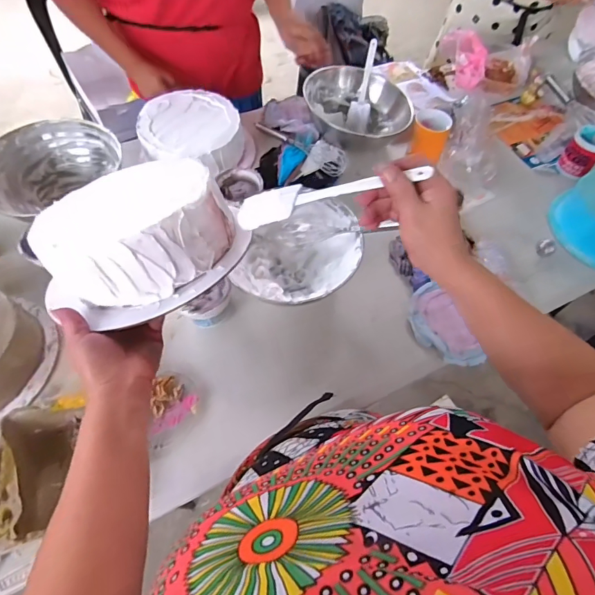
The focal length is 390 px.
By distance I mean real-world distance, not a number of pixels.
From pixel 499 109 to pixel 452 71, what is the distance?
16.4 centimetres

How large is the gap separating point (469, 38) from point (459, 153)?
48.4 centimetres

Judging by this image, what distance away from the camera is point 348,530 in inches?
9.26

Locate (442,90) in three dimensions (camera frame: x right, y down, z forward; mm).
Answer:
(388, -551, 975)

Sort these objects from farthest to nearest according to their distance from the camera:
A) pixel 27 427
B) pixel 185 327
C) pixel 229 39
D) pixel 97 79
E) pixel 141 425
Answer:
pixel 97 79 > pixel 229 39 > pixel 185 327 > pixel 27 427 > pixel 141 425

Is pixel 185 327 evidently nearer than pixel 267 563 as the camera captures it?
No

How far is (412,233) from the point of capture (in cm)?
33.9

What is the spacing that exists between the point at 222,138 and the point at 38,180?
0.36 m

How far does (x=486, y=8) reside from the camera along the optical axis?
3.649 feet

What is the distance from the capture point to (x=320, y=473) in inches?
11.37

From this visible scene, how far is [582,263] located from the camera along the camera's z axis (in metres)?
0.72

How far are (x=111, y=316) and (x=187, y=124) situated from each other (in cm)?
52.1

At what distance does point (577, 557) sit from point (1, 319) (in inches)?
27.62

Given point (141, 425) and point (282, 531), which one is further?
point (141, 425)

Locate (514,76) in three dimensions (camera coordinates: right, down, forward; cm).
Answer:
(59.0, -60.0, 97.1)

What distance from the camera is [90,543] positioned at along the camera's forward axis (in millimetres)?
336

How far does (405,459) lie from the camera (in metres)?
0.27

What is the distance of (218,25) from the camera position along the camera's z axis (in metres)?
0.89

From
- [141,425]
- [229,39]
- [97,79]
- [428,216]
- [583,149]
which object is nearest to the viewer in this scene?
[428,216]

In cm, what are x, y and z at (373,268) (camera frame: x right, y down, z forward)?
(13.8, -5.2, 67.8)

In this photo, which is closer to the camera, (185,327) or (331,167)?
(185,327)

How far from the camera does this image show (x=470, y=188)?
0.84 m

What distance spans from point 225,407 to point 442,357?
352 mm
